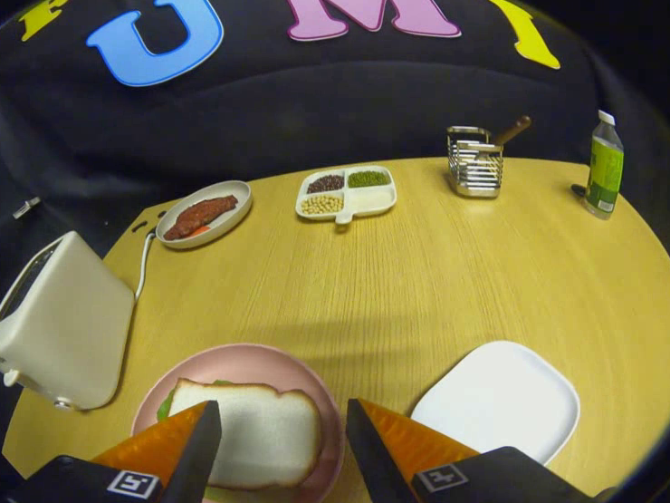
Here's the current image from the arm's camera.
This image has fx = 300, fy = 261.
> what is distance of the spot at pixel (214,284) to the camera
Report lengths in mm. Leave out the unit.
367
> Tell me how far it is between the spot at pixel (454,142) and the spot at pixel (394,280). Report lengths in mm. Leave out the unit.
283
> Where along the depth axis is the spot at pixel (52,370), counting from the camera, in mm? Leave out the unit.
163
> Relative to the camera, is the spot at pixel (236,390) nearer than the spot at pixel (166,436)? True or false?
false
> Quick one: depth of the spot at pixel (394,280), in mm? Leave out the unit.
324
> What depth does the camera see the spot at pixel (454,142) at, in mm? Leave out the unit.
416
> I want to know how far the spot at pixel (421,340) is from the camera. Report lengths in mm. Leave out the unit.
259
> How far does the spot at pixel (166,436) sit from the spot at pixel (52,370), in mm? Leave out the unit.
217
